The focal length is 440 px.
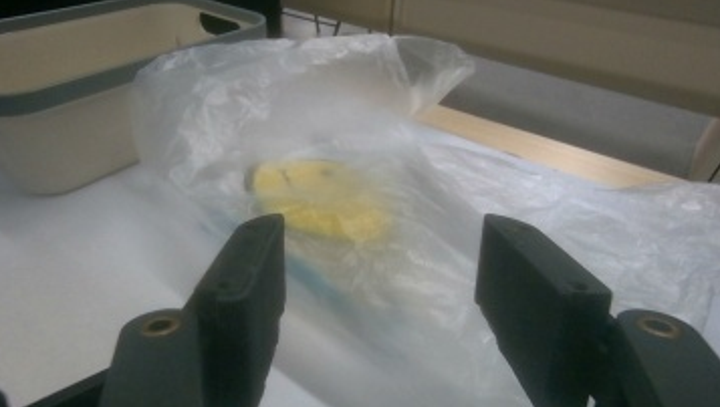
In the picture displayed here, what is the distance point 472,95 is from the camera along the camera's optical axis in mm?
2173

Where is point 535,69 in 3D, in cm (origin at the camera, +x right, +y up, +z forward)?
(60.5, 46.3, 155.1)

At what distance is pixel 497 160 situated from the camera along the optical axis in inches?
14.19

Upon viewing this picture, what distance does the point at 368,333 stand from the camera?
24.5 centimetres

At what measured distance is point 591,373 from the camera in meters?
0.072

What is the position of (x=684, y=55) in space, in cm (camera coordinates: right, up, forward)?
(92.4, 42.2, 129.0)

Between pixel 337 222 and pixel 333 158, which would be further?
pixel 333 158

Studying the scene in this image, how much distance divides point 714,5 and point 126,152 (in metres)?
1.486

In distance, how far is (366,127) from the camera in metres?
0.380

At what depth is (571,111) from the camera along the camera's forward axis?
2.073 metres

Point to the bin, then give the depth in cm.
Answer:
[47,97], 30.2 cm

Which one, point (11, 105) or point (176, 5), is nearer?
point (11, 105)

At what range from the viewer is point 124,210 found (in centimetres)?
33.1

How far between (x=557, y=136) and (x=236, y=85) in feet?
6.034

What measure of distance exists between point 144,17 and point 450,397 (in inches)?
20.82

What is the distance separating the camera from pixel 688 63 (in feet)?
4.250

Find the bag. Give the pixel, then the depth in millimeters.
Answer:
(402,97), 414 millimeters

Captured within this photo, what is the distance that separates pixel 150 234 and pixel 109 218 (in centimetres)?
4.0

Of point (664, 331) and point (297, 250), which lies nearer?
point (664, 331)
